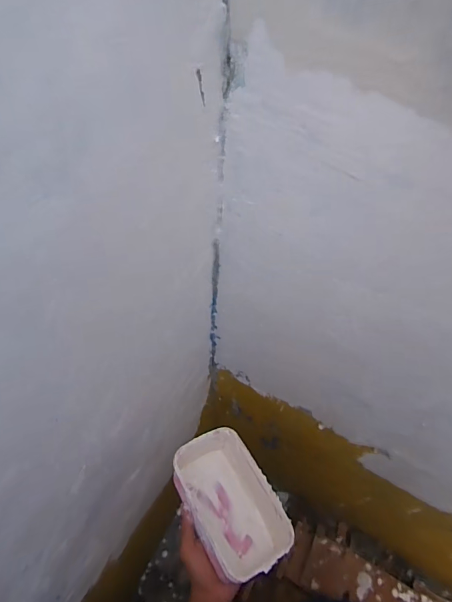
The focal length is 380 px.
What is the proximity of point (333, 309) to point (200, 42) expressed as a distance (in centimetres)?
42.3

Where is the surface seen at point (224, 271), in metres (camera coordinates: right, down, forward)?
(-0.003, -0.054, 0.696)

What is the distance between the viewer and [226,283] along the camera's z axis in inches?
28.46

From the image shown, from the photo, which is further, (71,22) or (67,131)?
(67,131)

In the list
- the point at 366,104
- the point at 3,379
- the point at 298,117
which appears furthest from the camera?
the point at 298,117

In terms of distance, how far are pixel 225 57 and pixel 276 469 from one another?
1.428 meters

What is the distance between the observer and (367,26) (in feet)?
1.103

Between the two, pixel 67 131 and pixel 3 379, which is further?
pixel 3 379

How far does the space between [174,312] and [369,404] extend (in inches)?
17.70

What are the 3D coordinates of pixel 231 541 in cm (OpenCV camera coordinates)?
(0.8, 35.0, 55.7)

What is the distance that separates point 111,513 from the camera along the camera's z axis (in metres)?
0.747

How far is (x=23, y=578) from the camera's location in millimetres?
505

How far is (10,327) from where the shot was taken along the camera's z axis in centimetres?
29.6

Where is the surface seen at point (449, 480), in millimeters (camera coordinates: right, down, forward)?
(474, 381, 810)

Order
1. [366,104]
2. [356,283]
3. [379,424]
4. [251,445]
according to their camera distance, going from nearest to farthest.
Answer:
[366,104] < [356,283] < [379,424] < [251,445]

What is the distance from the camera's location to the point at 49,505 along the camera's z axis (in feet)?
1.569

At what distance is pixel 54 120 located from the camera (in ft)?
0.838

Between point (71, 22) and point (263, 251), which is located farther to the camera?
point (263, 251)

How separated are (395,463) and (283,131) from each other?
803mm

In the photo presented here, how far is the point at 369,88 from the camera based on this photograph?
37.2 centimetres

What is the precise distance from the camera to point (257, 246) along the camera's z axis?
60.3 cm

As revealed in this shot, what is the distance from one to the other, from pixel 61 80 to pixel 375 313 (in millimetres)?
505

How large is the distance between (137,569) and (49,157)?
148.1 centimetres
